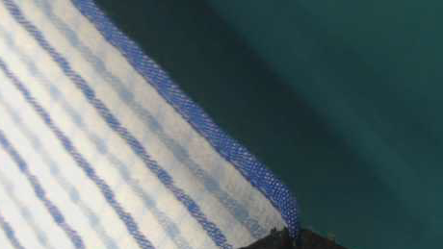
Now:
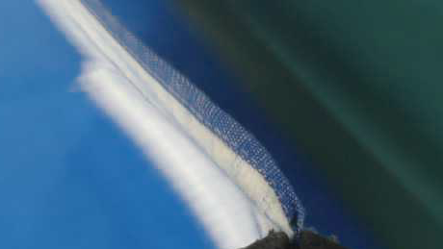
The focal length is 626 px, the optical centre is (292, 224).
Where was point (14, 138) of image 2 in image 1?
out of view
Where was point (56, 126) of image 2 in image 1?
out of view
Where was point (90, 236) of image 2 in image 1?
out of view
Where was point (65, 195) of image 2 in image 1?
out of view
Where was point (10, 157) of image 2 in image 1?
out of view
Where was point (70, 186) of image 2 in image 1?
out of view
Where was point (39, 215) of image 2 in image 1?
out of view
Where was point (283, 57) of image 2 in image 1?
out of view
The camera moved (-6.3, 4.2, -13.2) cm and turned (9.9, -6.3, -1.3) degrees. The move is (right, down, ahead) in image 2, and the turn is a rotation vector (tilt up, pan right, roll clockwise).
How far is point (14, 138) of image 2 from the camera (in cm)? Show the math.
Same point in image 1: out of view, so can't triangulate
Depth ≈ 49.4 cm
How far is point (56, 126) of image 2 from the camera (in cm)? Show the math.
Same point in image 1: out of view, so can't triangulate
Depth ≈ 50.6 cm
